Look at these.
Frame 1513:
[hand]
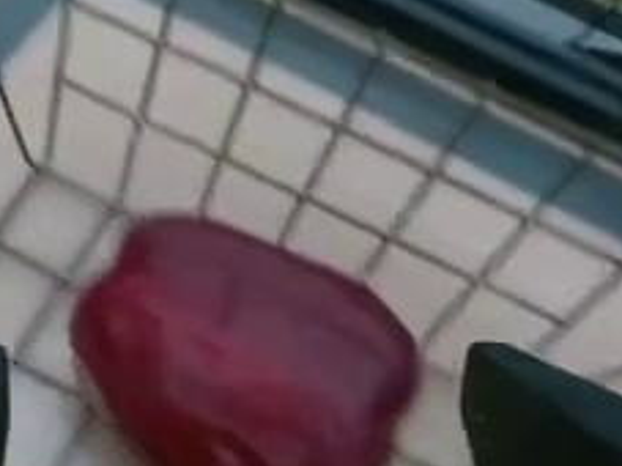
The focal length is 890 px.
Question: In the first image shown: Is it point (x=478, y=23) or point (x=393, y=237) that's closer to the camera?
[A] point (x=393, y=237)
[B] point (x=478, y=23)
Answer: A

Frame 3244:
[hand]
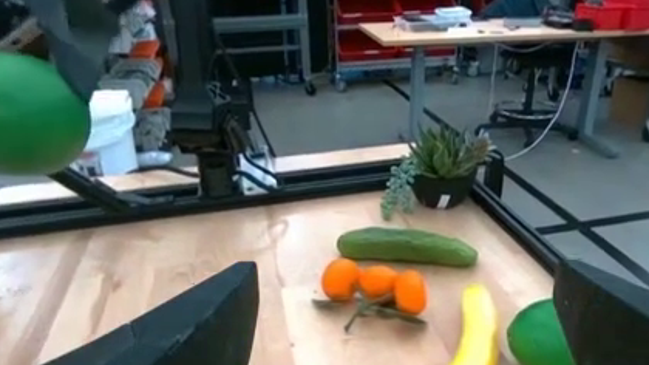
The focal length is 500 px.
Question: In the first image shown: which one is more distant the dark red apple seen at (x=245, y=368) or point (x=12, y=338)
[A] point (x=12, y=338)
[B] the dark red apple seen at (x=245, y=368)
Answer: A

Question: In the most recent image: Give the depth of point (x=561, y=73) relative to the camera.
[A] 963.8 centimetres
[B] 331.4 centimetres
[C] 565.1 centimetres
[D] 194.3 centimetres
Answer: B

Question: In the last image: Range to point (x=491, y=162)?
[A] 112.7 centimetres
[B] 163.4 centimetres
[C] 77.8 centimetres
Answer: C

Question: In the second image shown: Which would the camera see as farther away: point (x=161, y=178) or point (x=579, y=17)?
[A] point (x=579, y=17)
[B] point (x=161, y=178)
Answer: A

